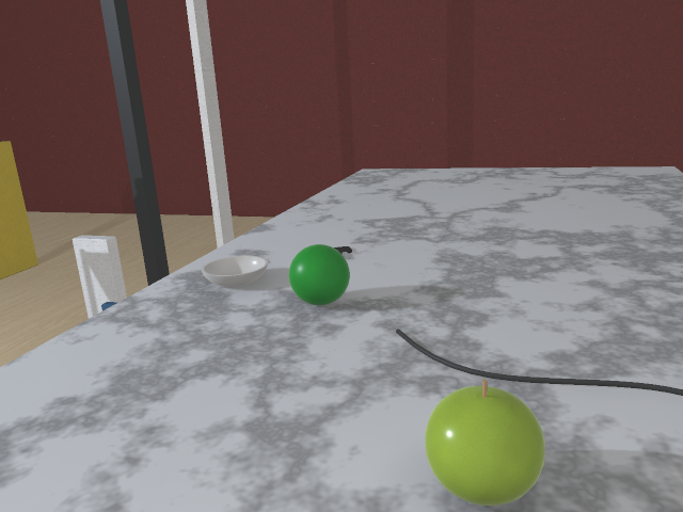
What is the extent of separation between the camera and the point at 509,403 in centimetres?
30.9

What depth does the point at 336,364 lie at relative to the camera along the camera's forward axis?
48.9 cm

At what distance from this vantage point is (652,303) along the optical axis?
0.57 m

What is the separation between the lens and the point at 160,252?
208.0 centimetres

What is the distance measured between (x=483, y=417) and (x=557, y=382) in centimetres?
16.3

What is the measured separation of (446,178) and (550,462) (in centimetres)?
104.5

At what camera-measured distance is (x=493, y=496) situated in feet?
0.97

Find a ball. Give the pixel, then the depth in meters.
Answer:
[319,274], 0.583 meters

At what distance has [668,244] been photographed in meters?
0.76

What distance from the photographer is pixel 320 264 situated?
0.58 metres

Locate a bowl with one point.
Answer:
(233, 269)

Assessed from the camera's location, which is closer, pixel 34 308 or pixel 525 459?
pixel 525 459

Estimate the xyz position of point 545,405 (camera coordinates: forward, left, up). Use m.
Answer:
(0.410, -0.149, -0.109)

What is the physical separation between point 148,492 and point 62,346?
0.27 meters

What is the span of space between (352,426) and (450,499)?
9.5 cm

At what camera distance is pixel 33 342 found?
2.25 meters

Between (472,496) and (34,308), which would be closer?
(472,496)

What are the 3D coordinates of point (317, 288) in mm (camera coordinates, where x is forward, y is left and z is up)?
(585, 25, -34)

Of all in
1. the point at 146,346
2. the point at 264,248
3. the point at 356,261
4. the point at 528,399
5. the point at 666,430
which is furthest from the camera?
the point at 264,248
